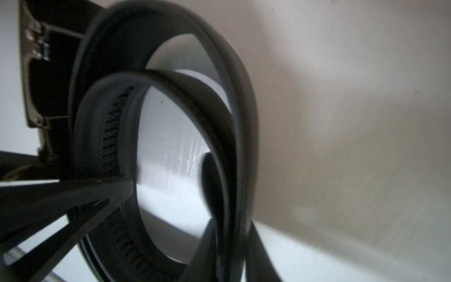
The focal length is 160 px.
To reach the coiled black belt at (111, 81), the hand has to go left.
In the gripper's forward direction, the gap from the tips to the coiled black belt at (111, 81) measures 25 millimeters.
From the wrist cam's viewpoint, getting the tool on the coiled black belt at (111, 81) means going up.
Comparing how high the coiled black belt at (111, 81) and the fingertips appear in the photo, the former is higher.
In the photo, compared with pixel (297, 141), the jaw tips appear lower.
